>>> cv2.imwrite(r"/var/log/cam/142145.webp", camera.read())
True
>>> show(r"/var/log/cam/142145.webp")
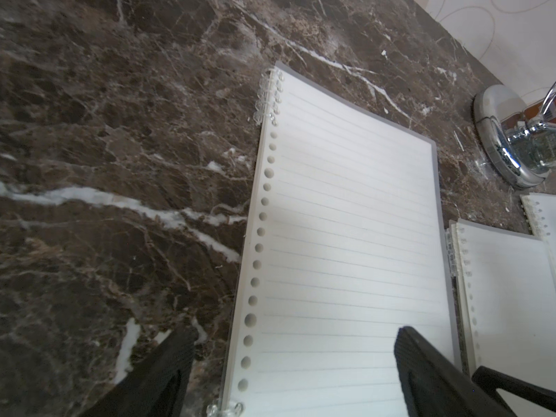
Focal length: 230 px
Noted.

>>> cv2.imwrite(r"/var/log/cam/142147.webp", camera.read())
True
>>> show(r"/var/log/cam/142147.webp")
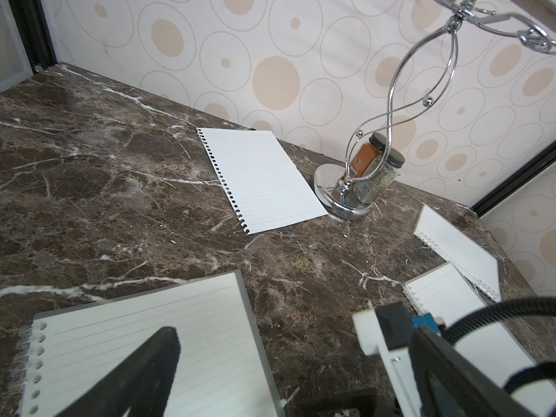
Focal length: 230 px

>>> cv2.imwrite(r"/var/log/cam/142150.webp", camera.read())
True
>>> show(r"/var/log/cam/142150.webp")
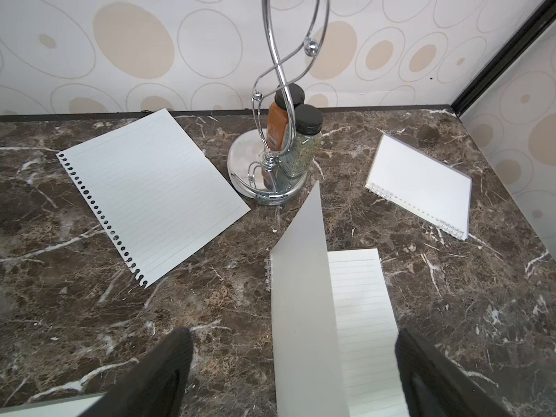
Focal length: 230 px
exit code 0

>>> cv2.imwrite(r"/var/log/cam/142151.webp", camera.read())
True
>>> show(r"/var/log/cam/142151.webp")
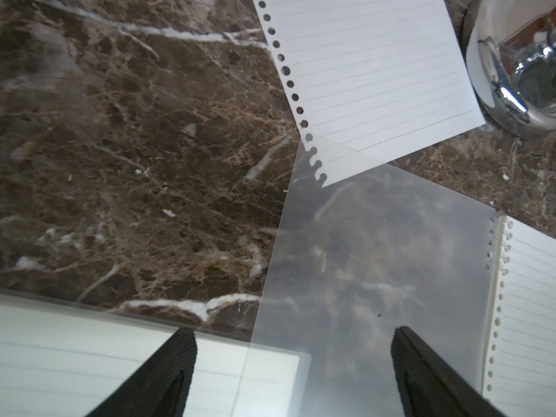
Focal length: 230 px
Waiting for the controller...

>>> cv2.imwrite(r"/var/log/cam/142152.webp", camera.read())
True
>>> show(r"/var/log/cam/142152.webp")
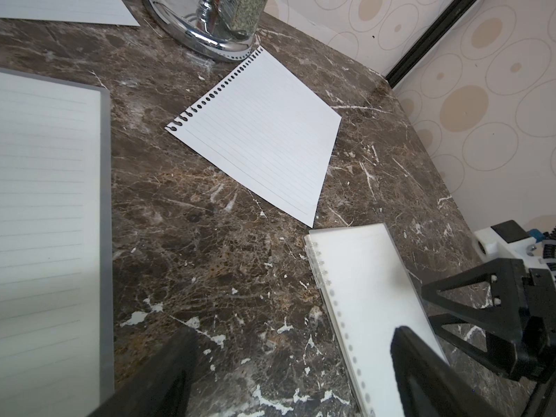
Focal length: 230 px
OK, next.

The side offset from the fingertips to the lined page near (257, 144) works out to 4.2 cm to the left.
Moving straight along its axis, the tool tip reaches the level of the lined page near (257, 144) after 22.2 cm.
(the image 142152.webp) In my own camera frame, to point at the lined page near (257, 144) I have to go up.
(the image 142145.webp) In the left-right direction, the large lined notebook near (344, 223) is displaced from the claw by 4.0 cm to the right.
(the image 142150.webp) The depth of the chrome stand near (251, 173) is 38.7 cm.
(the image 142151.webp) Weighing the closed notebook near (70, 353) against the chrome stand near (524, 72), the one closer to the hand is the closed notebook.
